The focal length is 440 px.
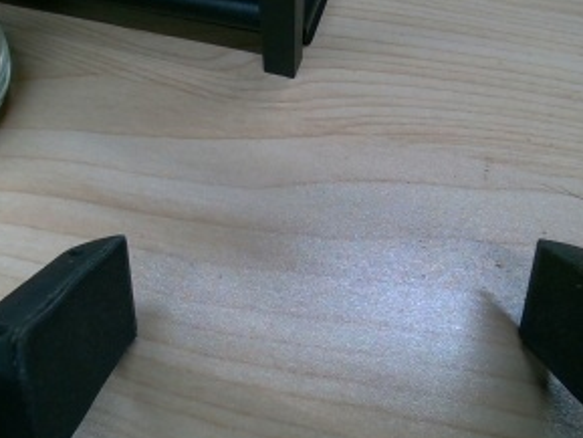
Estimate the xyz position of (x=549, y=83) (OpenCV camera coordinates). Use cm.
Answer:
(10.1, -5.3, 17.2)

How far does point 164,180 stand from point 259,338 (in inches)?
2.67

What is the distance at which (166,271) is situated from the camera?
147 mm

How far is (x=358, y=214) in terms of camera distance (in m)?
0.152

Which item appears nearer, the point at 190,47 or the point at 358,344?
the point at 358,344

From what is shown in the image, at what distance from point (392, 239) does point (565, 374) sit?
6.7 cm

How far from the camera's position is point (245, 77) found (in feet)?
0.591

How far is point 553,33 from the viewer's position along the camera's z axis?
0.600 feet

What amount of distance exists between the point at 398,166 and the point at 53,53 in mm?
156

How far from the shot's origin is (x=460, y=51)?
7.11 inches

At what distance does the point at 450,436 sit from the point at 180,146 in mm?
132

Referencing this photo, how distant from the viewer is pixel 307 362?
0.132m

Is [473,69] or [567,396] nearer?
[567,396]

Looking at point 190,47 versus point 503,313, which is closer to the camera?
point 503,313

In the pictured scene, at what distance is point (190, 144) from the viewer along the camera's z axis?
0.168m

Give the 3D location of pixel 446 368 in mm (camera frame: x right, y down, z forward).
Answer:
(46, 44, 130)

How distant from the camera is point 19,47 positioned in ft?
0.636

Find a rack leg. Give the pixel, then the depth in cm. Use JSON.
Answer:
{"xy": [283, 31], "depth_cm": 15.9}
